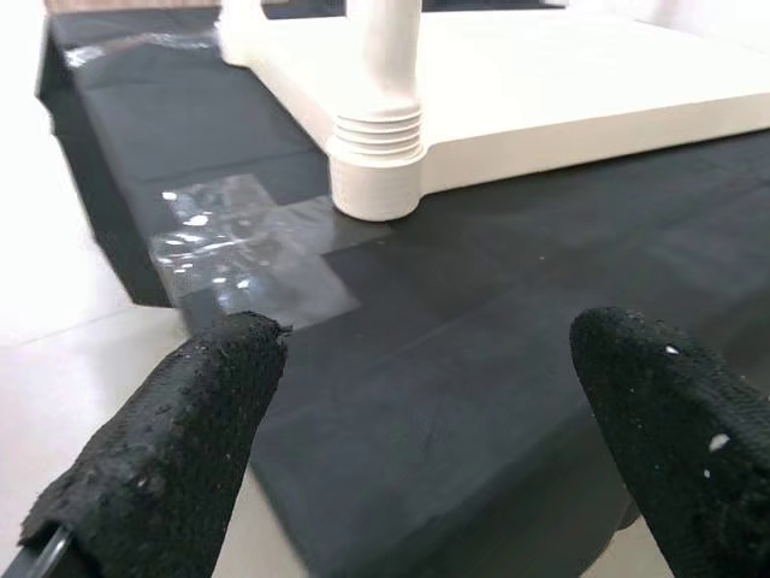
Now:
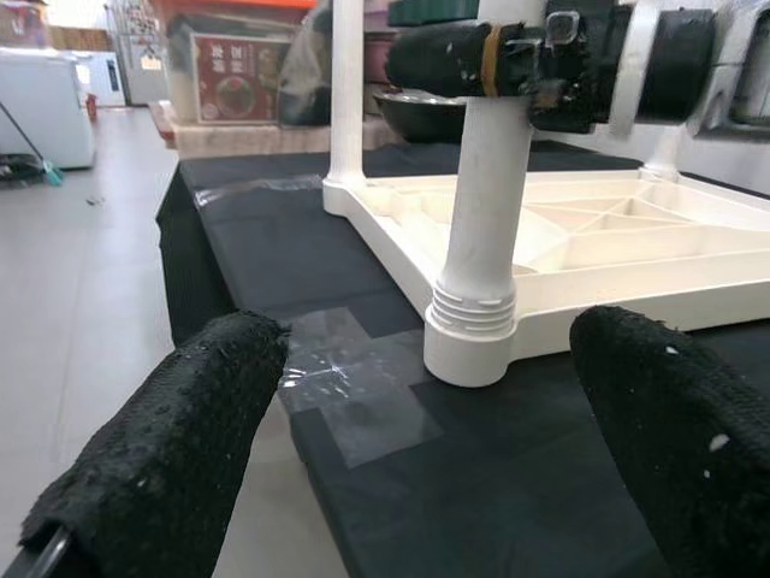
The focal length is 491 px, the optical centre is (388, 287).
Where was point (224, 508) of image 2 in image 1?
on the gripper
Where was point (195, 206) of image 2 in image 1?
[67, 68]
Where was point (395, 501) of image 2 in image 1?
[301, 383]
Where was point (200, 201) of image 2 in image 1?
[73, 62]
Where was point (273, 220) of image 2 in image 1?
[165, 80]
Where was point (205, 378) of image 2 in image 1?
on the gripper
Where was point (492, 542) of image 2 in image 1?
[412, 416]
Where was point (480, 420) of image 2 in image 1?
[403, 285]
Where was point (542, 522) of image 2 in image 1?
[468, 388]
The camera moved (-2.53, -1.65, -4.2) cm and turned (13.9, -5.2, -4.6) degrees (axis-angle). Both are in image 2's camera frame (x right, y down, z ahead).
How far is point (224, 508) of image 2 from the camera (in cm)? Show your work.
In image 1: it moves with the camera, so can't triangulate
Depth: about 7.2 cm
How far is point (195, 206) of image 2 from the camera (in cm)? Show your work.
In image 1: (67, 68)
Lens distortion: small
With the camera's turn undone = (67, 68) rotated by (-13.9, 5.2, 4.6) degrees = (160, 186)
Disparity in x = 160 - 195 = -35 px
Pixels from centre = 160 - 388 = -228 px
Depth = (focal length * move right - pixels from centre * move ahead) / disparity = (491 * (-2.53) - (-228) * (-4.2)) / (-35) = (-1242.23 - 957.6) / (-35) = -2199.83 / (-35) = 62.9 cm
